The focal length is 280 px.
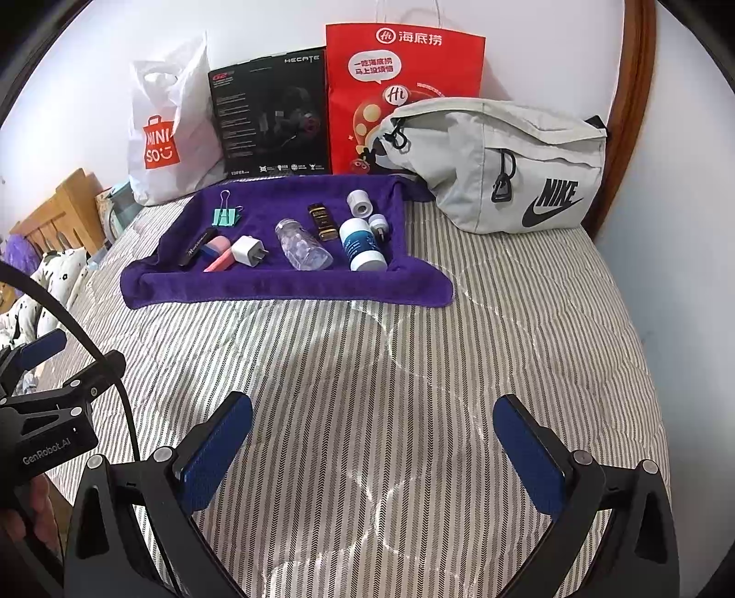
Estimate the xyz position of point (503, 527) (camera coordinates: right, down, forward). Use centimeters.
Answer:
(10.0, 16.6, 15.5)

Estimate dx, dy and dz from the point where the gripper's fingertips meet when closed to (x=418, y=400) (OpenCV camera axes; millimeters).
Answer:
(36, 36, 94)

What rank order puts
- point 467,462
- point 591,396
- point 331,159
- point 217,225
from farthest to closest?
point 331,159, point 217,225, point 591,396, point 467,462

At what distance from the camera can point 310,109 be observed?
35.8 cm

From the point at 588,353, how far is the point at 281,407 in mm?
320

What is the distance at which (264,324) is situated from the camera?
268mm

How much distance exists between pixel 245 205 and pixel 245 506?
404mm

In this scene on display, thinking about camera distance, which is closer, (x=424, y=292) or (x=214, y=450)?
(x=214, y=450)

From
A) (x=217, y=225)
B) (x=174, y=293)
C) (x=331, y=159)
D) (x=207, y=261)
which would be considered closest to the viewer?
(x=174, y=293)

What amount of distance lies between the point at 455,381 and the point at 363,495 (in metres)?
0.12

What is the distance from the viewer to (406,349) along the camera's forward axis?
0.835ft

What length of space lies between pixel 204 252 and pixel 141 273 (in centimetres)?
9.3

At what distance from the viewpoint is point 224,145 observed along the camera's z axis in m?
0.40

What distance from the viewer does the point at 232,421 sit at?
85 millimetres

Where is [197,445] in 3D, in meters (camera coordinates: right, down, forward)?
(-0.052, 0.039, 0.065)

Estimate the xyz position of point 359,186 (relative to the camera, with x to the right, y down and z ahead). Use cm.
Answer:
(-2.1, -18.4, 38.1)

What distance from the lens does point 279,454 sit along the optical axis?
19.3 centimetres

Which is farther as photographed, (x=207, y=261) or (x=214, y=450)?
(x=207, y=261)

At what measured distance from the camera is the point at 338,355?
24.9cm

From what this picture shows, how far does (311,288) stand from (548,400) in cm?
25.3

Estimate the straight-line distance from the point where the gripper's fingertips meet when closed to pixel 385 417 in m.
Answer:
0.10

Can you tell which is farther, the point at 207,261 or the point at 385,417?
the point at 207,261

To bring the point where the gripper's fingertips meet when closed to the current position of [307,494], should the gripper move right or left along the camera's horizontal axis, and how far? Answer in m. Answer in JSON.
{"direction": "left", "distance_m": 0.050}

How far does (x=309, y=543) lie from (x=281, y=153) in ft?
1.76

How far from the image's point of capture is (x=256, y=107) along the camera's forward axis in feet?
1.15

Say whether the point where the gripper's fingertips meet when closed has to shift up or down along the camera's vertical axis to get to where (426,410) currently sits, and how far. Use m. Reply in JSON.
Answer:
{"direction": "down", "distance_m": 0.042}

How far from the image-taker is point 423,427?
20.9 cm
